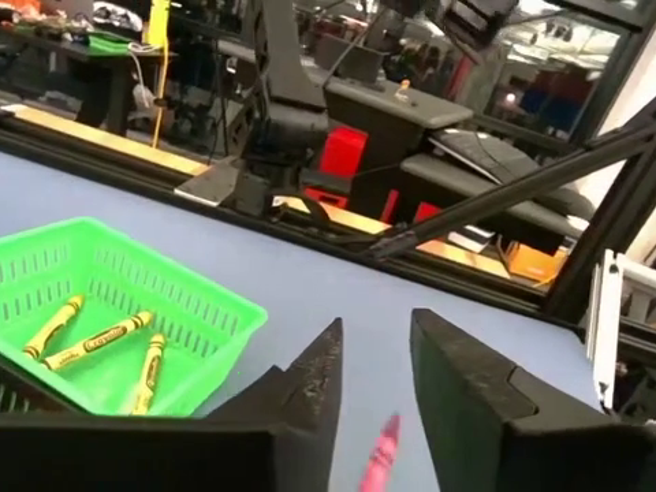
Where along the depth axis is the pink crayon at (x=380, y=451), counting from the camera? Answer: It's about 27.0 cm away.
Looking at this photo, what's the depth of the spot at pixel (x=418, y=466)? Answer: Approximately 26.8 cm.
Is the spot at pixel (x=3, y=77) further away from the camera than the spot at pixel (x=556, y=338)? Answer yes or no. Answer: Yes.
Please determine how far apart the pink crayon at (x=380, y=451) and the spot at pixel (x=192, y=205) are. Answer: 31.6 cm
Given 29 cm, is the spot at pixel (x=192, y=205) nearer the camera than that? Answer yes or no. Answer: No.
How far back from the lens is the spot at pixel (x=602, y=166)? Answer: It's 41.5 cm away.
